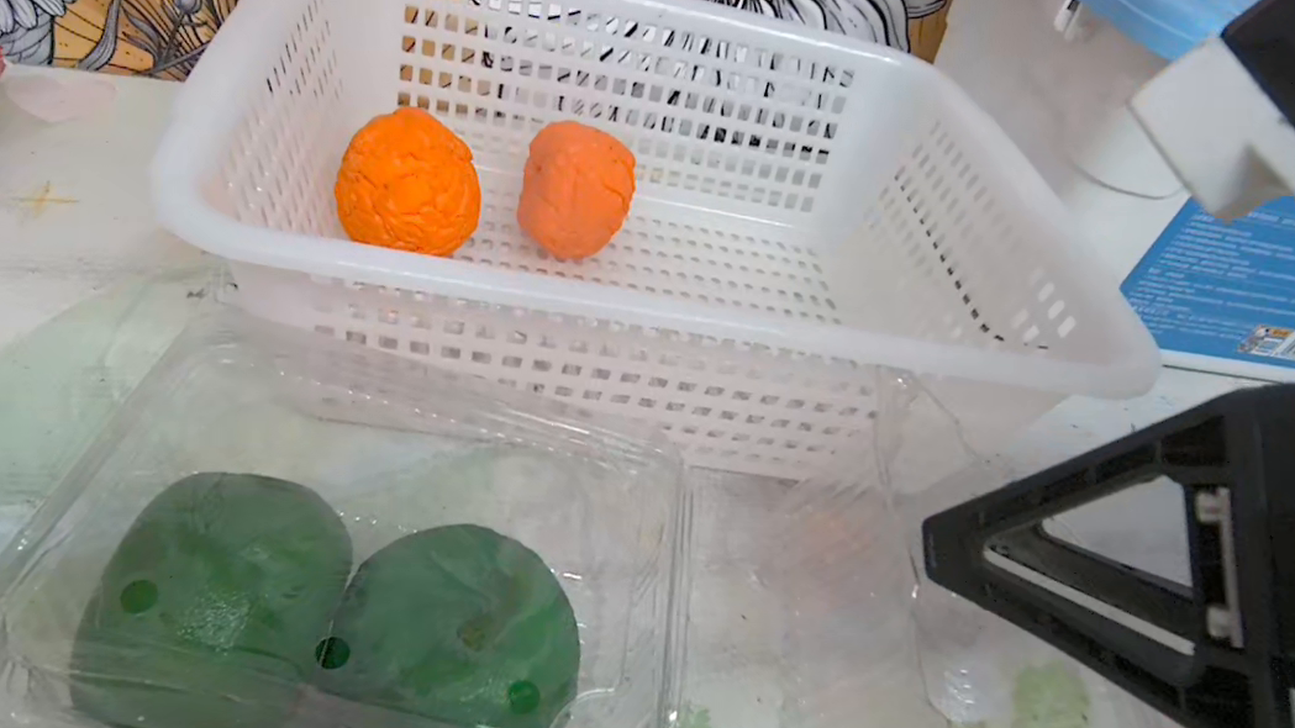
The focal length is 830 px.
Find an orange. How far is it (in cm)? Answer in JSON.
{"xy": [404, 190], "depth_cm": 36.6}
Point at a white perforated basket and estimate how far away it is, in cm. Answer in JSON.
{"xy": [848, 231], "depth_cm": 48.6}
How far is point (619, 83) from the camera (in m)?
0.461
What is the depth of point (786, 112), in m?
0.471
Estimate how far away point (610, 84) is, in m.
0.458
